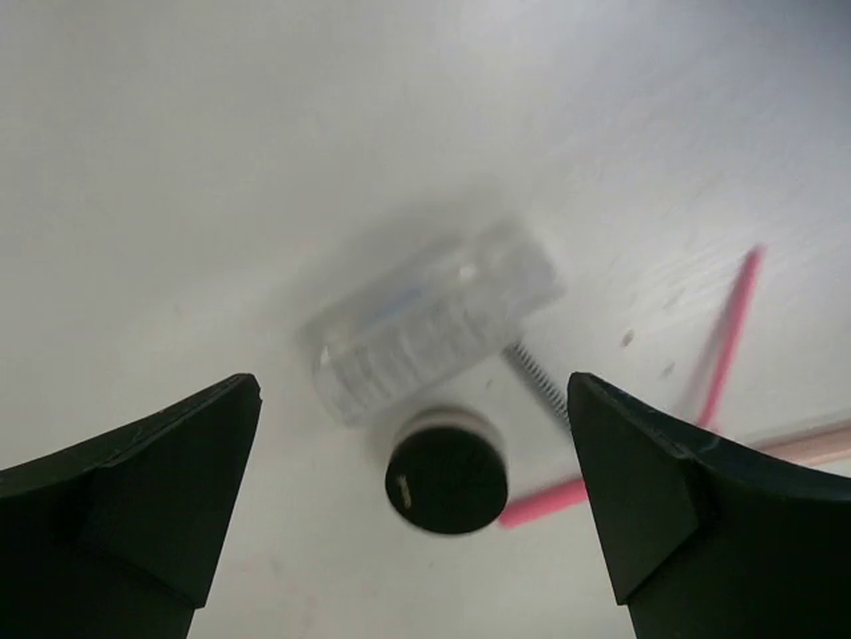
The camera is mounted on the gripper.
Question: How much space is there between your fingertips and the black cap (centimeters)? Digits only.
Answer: 13

